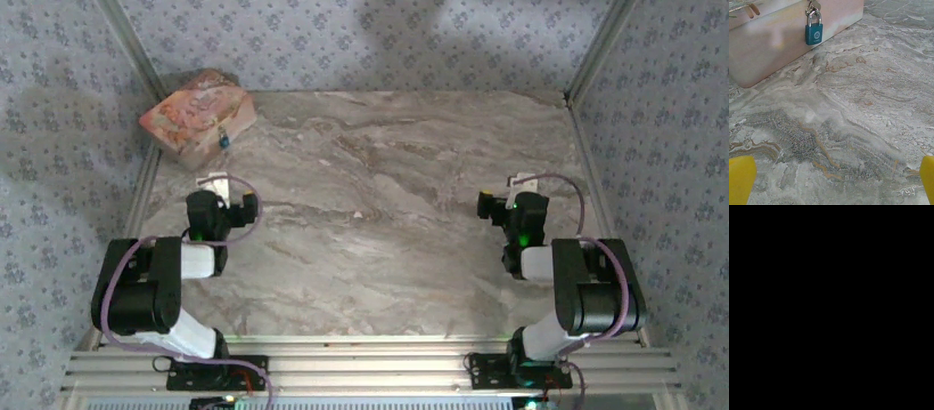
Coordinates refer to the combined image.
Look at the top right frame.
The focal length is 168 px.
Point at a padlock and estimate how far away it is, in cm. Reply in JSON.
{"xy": [813, 32], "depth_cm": 22.4}
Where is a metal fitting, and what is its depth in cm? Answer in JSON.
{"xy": [812, 7], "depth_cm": 20.7}
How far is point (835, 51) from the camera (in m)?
0.25
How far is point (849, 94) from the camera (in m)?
0.20
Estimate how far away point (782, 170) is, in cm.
14.7
